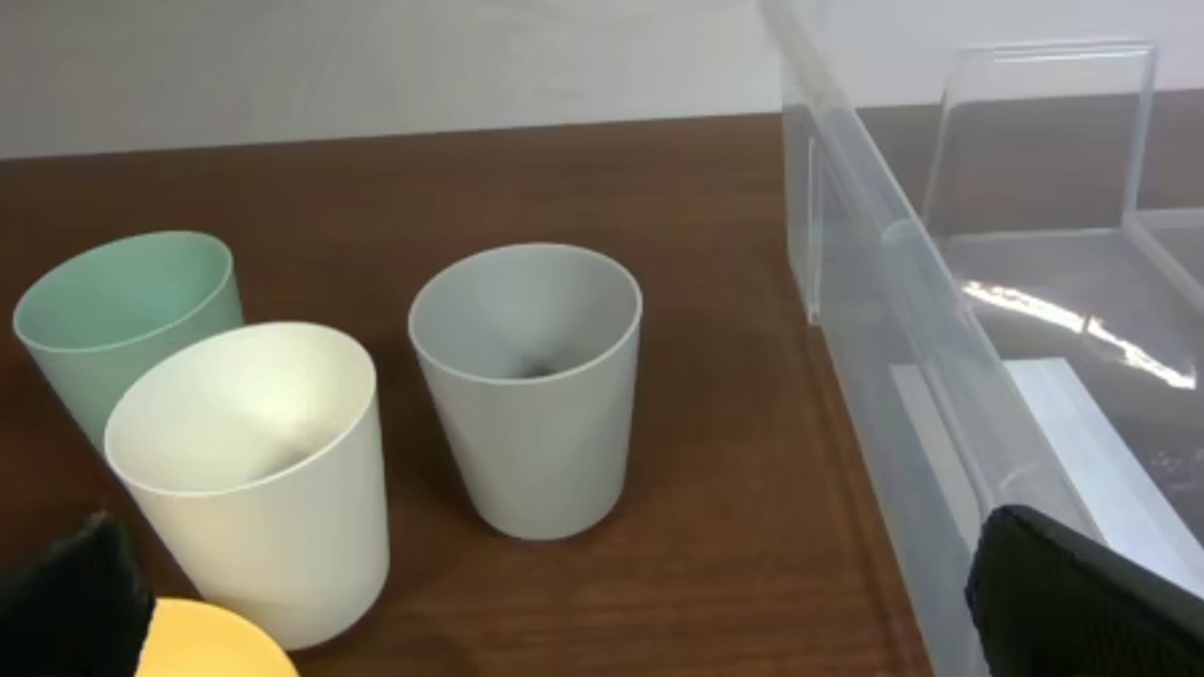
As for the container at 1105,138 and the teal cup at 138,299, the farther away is the container.
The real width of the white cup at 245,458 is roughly 0.067 m.
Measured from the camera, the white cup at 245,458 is 0.302 m away.
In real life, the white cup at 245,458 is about 0.100 m long.
